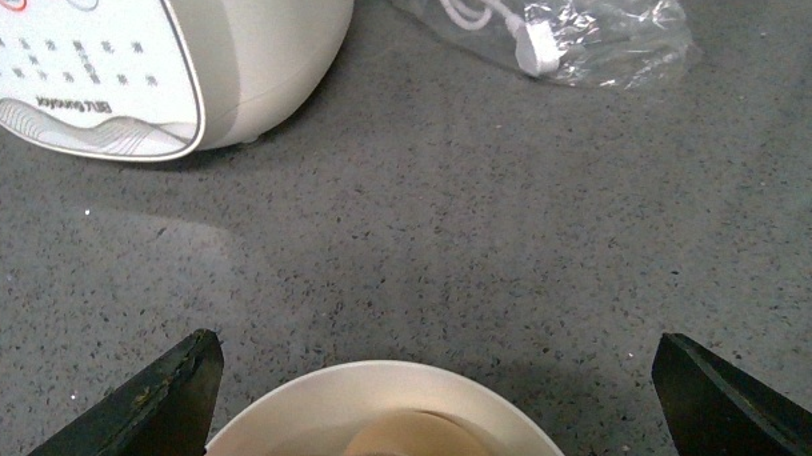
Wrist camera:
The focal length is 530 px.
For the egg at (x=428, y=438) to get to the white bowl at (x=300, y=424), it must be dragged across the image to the left.
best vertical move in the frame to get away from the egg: up
